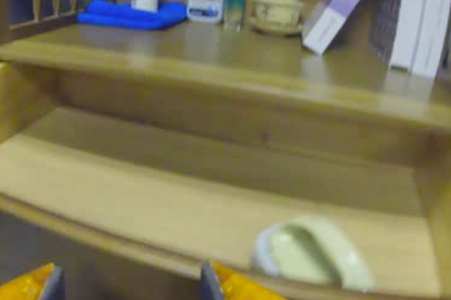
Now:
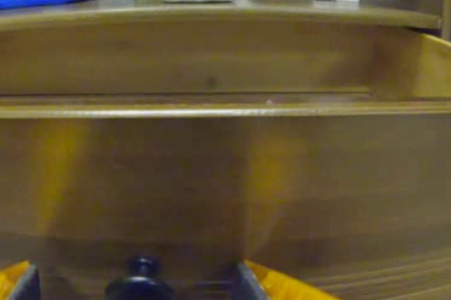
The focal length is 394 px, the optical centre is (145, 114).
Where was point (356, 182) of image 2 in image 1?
out of view
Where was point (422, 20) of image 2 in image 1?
out of view
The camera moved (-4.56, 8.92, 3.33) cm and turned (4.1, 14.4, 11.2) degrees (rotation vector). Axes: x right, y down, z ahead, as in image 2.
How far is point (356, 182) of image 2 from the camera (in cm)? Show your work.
Same point in image 1: out of view, so can't triangulate
Depth by eye ≈ 12.9 cm
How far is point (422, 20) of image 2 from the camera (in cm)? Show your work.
Same point in image 1: out of view, so can't triangulate
Depth by eye ≈ 29.3 cm
